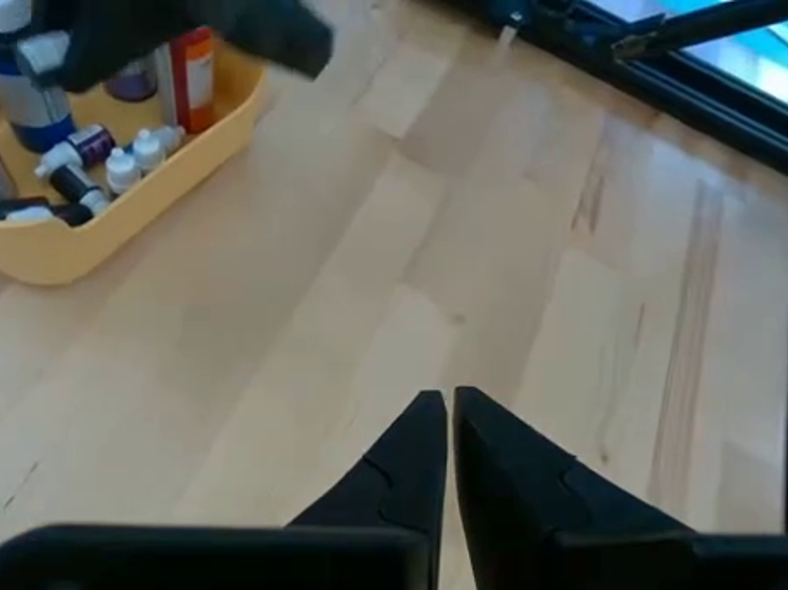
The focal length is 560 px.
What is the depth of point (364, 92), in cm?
43.3
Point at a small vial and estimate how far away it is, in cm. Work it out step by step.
Pixel: (87, 147)
Opposite edges: (35, 173), (111, 135)
Span in the image = √((111 − 35)² + (173 − 135)²) = 85 px
True span ≈ 4.8 cm
Depth = focal length × true span / span in the image = 560 × 4.8 / 85 = 31.6 cm
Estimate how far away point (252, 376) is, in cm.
30.7
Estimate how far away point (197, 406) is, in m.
0.293
